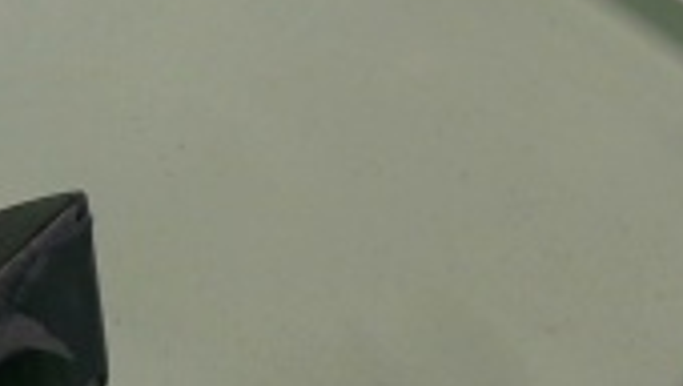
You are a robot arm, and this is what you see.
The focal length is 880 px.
the green tray near (178, 98) camera range: 196 mm
Euclidean pixel (299, 154)–the green tray near (178, 98): 30 mm
lens-to-pixel (447, 122) distance: 194 mm
Distance (pixel (548, 319), pixel (447, 122)): 49 mm
pixel (640, 223) distance from viewpoint: 183 mm
pixel (202, 94) depth from viewpoint: 196 mm
pixel (383, 162) → pixel (343, 118) length: 14 mm
pixel (202, 94) distance from pixel (640, 223): 100 mm
